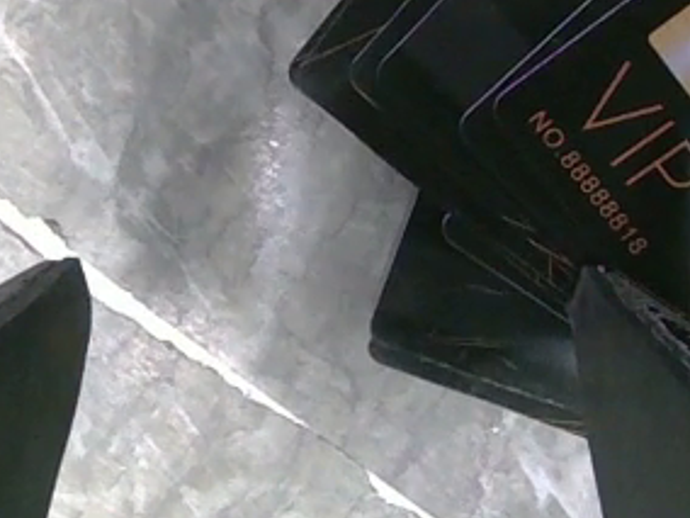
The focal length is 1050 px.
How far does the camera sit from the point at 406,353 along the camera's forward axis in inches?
6.50

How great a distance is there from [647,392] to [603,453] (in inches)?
0.94

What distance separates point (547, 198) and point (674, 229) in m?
0.018

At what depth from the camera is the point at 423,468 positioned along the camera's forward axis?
176 mm

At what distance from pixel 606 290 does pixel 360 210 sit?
0.135 feet

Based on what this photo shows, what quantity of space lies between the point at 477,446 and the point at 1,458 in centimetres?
8.1

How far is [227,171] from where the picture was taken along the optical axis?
16.0cm

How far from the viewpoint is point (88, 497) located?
0.187 metres

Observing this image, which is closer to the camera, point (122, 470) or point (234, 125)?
point (234, 125)

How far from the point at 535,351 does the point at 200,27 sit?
0.070 meters

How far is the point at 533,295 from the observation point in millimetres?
156

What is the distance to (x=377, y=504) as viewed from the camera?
180mm

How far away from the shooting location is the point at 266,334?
17.0 cm

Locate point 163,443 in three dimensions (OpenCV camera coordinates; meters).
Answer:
(-0.030, 0.031, 0.180)

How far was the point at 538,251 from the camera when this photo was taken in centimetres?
15.0

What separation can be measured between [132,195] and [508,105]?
61mm

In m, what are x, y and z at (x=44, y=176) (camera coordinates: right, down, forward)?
(-0.047, -0.013, 0.164)

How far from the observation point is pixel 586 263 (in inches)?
5.81

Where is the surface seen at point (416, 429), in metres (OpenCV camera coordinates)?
(0.012, 0.027, 0.173)

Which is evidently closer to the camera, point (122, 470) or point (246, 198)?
point (246, 198)
